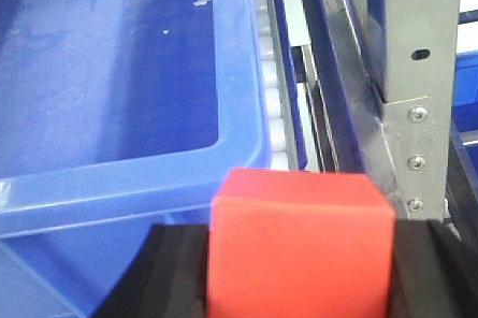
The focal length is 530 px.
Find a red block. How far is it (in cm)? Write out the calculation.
Pixel: (300, 273)
Opposite edges: (208, 272), (390, 279)
Size in the image = sqrt((390 - 208)**2 + (279 - 272)**2) = 182 px
True size ~ 3.3 cm
Depth = focal length * true size / size in the image = 530 * 3.3 / 182 = 9.6 cm
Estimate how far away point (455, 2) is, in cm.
33.4
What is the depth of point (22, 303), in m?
0.261
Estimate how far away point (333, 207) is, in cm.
9.4
